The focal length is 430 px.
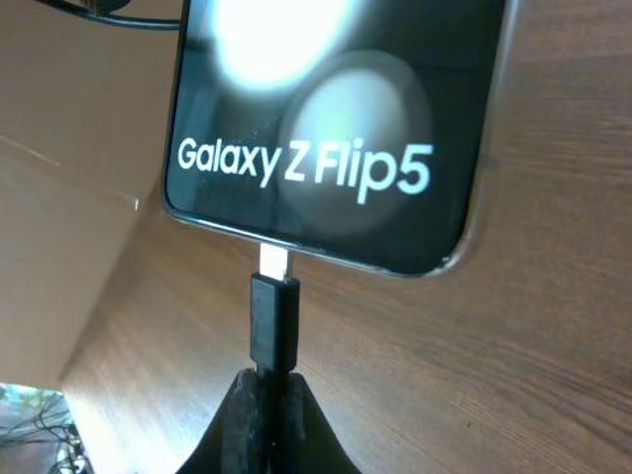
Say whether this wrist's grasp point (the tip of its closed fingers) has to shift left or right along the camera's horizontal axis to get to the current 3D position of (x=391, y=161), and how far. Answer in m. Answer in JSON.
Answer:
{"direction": "right", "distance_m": 0.021}

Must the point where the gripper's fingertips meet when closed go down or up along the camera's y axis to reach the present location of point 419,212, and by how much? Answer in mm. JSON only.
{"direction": "up", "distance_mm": 38}

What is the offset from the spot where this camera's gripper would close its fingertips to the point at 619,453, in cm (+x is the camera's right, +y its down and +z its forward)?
(18.0, 8.9, 16.3)

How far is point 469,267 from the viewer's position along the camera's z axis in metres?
0.35

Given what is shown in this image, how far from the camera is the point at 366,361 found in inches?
15.02

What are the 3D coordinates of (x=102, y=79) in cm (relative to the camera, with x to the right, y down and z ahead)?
(-37.9, -27.9, 72.1)

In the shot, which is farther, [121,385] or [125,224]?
[125,224]

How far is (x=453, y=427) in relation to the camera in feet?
1.04

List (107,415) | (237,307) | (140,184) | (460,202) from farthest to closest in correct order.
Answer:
1. (140,184)
2. (107,415)
3. (237,307)
4. (460,202)

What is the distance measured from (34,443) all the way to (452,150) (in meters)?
3.00

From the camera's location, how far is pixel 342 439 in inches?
14.51

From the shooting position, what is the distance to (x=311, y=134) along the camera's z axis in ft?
0.26

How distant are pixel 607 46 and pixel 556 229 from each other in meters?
0.15

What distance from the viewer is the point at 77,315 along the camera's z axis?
2.616ft

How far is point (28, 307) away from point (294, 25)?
86.0 centimetres

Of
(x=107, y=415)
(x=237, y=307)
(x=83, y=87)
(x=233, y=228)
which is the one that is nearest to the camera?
(x=233, y=228)

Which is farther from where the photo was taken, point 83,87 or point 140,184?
point 140,184

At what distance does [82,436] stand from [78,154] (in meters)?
0.48

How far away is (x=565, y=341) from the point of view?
0.967 feet

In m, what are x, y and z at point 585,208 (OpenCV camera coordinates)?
(0.189, -0.020, 0.317)

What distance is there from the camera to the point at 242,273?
54.1 cm

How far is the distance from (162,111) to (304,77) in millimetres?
818

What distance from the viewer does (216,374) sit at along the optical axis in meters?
0.50

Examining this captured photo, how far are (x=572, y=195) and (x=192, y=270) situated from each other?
479 mm

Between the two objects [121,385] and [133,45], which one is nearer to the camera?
[121,385]

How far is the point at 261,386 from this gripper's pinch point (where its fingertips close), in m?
0.01

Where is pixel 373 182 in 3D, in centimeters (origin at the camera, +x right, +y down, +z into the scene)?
(0.9, -0.9, 7.2)
